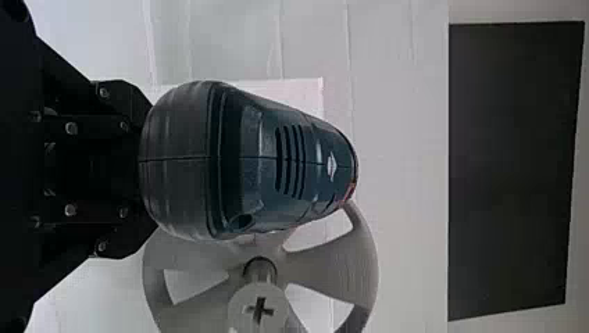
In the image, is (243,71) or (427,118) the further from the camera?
(427,118)

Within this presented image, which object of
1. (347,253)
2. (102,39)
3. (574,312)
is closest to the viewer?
(347,253)

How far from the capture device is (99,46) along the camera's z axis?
88.5cm

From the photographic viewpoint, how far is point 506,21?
1.142 metres

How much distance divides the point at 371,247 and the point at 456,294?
3.635ft

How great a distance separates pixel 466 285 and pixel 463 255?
5.05 inches

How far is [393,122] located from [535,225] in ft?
2.554

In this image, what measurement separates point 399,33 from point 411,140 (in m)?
0.372

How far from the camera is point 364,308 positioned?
0.363 m

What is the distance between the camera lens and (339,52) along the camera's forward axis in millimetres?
1011

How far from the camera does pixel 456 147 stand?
1127 mm

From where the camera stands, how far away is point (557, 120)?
1189 mm

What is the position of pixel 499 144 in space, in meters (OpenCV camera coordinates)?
(0.802, -0.092, 1.159)

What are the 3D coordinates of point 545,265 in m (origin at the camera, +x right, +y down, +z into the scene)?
(1.064, 0.411, 1.256)

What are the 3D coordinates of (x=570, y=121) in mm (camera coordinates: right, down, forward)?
(1114, -191, 1197)

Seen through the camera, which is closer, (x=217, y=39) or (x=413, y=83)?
(x=217, y=39)

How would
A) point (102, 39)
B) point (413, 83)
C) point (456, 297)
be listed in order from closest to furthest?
point (102, 39)
point (413, 83)
point (456, 297)

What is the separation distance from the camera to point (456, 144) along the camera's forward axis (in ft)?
3.695

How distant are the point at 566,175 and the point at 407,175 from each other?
725 mm

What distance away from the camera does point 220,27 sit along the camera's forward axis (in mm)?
950

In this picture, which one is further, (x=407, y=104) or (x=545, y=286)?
(x=545, y=286)

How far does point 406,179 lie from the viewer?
1076 mm

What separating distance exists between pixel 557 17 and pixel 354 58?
0.860 metres
